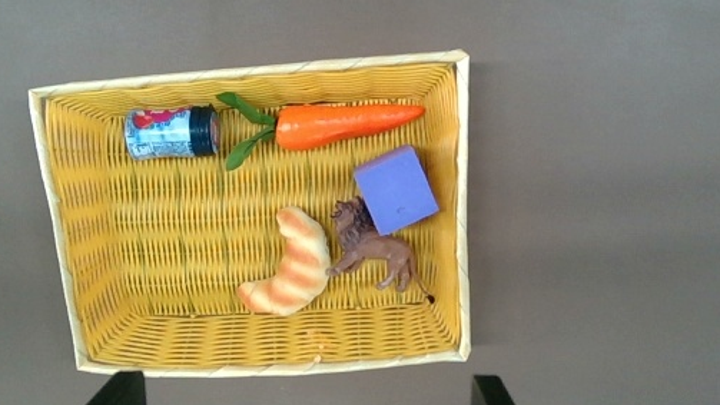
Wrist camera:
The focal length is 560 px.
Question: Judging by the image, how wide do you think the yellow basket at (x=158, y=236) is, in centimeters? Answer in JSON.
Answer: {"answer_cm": 38.2}

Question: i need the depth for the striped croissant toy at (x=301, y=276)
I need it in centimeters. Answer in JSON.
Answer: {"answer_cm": 54.0}

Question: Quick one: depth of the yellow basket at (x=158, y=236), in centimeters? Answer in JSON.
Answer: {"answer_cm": 57.3}

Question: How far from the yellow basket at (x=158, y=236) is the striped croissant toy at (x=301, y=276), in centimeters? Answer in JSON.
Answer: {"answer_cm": 15.9}

